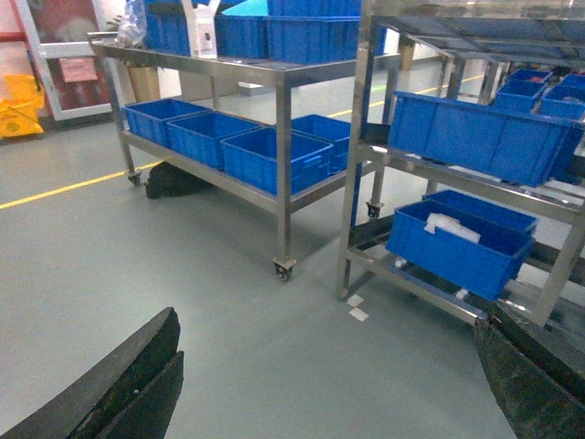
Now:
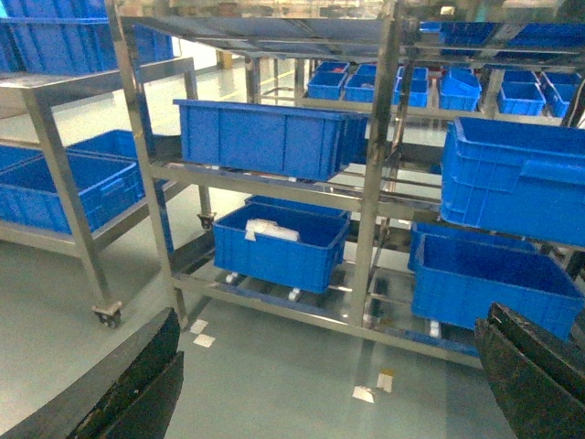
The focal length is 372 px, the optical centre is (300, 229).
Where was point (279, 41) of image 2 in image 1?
[510, 43]
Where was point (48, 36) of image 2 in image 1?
[294, 31]
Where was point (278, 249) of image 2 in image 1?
[455, 246]
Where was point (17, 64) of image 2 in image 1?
[264, 52]
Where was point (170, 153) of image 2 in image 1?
[376, 138]
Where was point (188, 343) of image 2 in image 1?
[344, 312]
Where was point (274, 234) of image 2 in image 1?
[455, 232]
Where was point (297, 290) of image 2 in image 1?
[465, 291]
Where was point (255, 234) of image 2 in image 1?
[435, 228]
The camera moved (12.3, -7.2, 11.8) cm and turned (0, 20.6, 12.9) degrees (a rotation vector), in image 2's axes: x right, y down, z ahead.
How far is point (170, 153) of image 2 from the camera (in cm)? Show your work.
In image 1: (376, 138)
Lens distortion: small
Corrected for the turn = (376, 138) rotated by (0, -20.6, -12.9) degrees = (219, 138)
Shift in x = 219 - 170 = 49 px
Pixels from centre = 219 - 300 = -81 px
Depth = (focal length × move right - pixels from centre × move ahead) / shift = (372 × 12.3 - (-81) × 11.8) / 49 = (4575.6 - (-955.8)) / 49 = 5531.4 / 49 = 112.9 cm
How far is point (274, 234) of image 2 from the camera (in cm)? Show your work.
In image 1: (455, 232)
Lens distortion: small
Corrected for the turn = (455, 232) rotated by (0, -20.6, -12.9) degrees = (311, 214)
Shift in x = 311 - 274 = 37 px
Pixels from centre = 311 - 300 = 11 px
Depth = (focal length × move right - pixels from centre × move ahead) / shift = (372 × 12.3 - 11 × 11.8) / 37 = (4575.6 - 129.8) / 37 = 4445.8 / 37 = 120.2 cm
